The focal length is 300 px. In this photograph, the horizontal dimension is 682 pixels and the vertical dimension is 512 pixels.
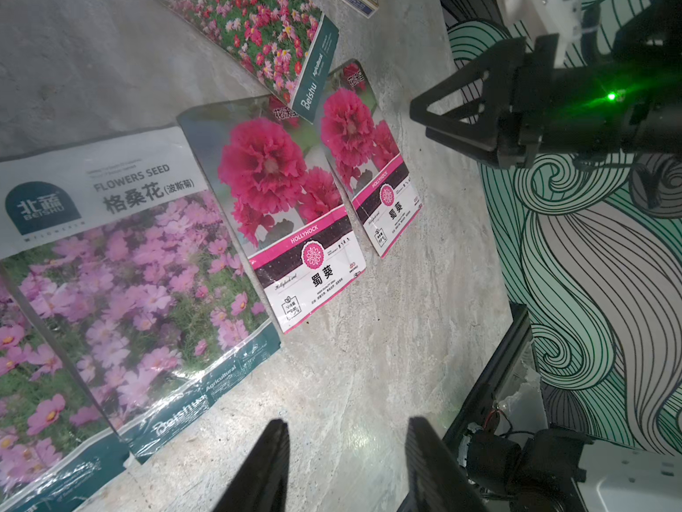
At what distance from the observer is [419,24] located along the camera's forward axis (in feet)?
1.35

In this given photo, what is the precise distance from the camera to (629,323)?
48.4 centimetres

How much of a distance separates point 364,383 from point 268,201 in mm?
195

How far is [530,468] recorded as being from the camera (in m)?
0.32

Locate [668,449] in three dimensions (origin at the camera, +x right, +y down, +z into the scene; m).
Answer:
(0.583, 0.321, 0.508)

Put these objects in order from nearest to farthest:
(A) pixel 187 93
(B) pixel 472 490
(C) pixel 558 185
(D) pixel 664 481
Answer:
(B) pixel 472 490, (A) pixel 187 93, (D) pixel 664 481, (C) pixel 558 185

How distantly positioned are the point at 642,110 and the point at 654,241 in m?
0.37

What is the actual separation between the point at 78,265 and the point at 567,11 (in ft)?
1.23

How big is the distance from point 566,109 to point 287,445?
0.879 feet

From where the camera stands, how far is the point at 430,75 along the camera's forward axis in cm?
42.2

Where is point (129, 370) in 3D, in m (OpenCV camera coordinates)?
(-0.128, 0.065, 0.182)

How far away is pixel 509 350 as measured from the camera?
0.52m

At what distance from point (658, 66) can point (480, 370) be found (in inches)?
15.44

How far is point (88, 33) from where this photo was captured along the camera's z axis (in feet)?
0.60

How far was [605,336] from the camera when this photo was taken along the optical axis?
20.26 inches

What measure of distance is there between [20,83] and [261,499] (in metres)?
0.23

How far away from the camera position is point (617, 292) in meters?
0.48

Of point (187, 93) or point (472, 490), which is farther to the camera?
point (187, 93)

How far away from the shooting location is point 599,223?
470mm

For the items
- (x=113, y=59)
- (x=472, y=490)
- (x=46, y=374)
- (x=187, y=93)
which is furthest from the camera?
(x=187, y=93)

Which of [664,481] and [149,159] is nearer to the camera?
[149,159]

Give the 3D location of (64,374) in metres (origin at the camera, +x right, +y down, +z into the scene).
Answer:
(-0.152, 0.061, 0.165)

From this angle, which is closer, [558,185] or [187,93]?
[187,93]
